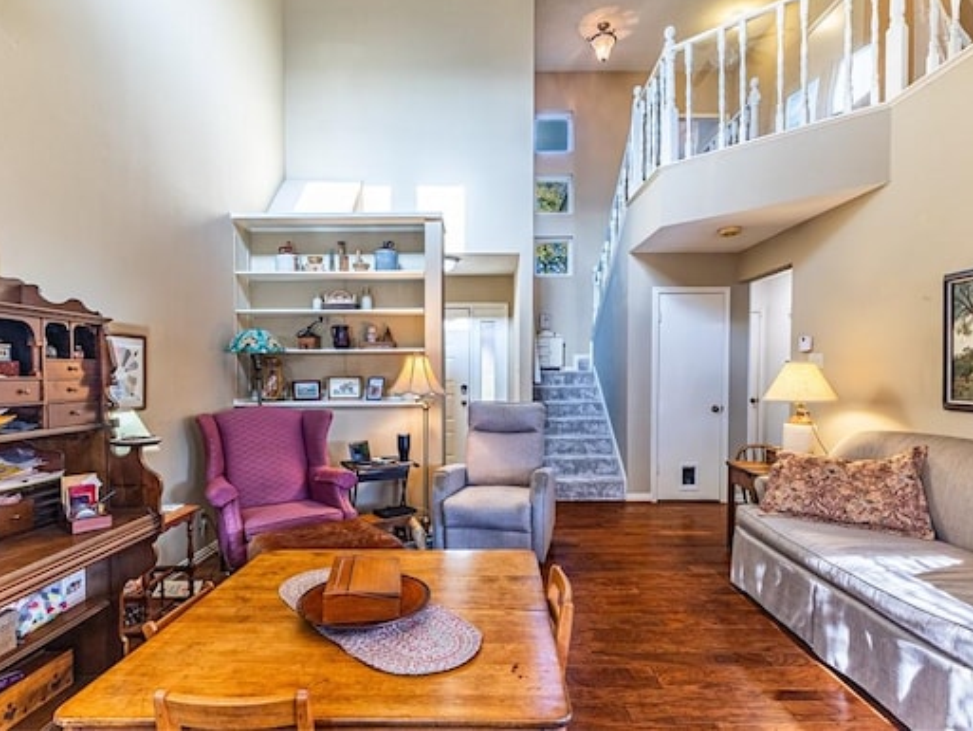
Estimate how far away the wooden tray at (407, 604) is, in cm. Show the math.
Opposite edges: (295, 609), (430, 595)
Physical span ≈ 36.5 cm
Span in the image = √((430 − 295)² + (609 − 595)²) = 136 px
Focal length ≈ 560 px
Depth = focal length × physical span ÷ span in the image = 560 × 36.5 ÷ 136 = 150.3 cm
